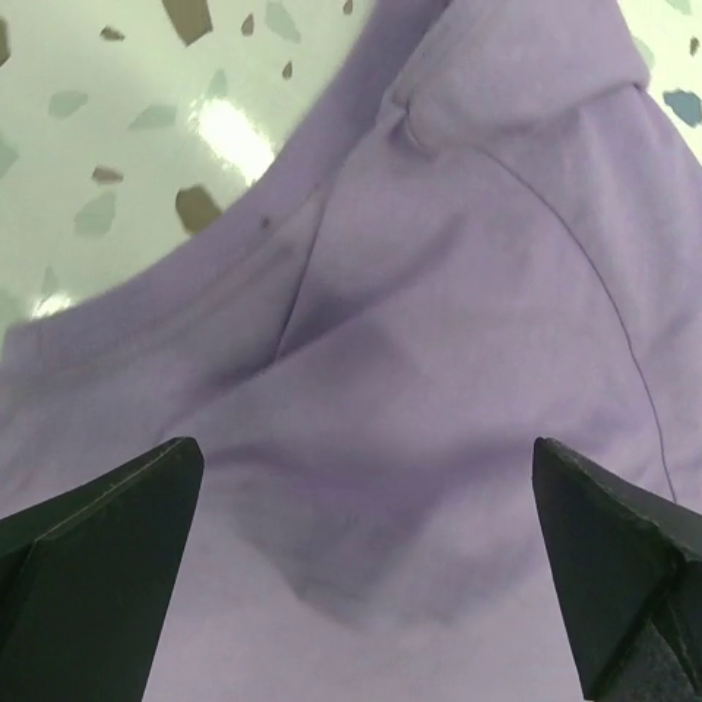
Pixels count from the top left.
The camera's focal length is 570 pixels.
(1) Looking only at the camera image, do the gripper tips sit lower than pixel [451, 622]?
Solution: No.
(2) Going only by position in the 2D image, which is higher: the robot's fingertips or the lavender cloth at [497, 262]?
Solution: The lavender cloth at [497, 262].
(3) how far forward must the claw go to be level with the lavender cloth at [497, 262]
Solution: 8.7 cm.
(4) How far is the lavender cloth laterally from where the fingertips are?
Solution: 4.7 cm to the right.
